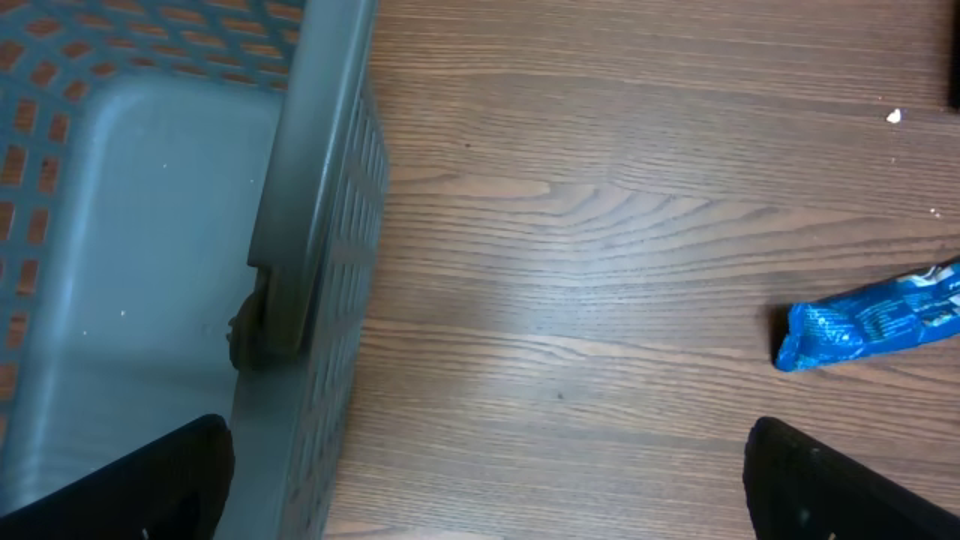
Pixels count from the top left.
Aligning the TCP with the grey basket located at <195, 152> requires a shift to the left.
Laterally, the blue packet located at <894, 315> lies away from the gripper tips by 323 millimeters right.
The fingertips would draw level with the grey basket located at <195, 152> after a forward move of 318 millimeters.
